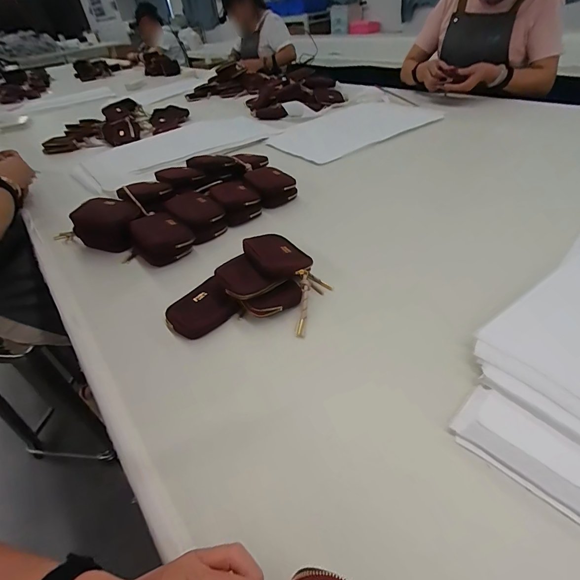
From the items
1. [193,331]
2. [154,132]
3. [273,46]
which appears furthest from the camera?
[273,46]

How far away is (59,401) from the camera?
1.221 meters

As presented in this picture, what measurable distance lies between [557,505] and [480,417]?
85mm

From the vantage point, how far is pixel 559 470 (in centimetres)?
30.0

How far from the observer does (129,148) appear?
1234 millimetres

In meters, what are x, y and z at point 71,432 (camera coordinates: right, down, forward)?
(-0.851, 0.555, 1.338)

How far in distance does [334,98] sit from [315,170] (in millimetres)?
685

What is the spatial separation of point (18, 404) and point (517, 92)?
213.2 cm

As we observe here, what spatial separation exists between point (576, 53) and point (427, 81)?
116.6cm

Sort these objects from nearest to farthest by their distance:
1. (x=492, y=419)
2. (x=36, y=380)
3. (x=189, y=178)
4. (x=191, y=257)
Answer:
(x=492, y=419)
(x=191, y=257)
(x=189, y=178)
(x=36, y=380)

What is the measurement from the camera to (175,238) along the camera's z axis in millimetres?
620

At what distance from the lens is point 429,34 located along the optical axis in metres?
1.337

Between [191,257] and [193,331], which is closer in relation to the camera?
[193,331]

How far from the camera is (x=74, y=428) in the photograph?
1326 millimetres

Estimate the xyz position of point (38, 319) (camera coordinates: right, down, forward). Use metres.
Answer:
(-0.673, 0.079, 0.919)

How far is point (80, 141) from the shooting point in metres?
1.366

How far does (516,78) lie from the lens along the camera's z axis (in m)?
1.177

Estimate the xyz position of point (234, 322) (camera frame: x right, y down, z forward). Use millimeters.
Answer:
(-82, 48, 507)

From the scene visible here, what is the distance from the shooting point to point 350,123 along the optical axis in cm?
122.4

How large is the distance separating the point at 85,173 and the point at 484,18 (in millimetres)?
1481

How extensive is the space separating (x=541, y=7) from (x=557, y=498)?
4.718ft

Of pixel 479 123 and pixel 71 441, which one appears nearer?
pixel 479 123

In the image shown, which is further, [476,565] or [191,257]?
[191,257]
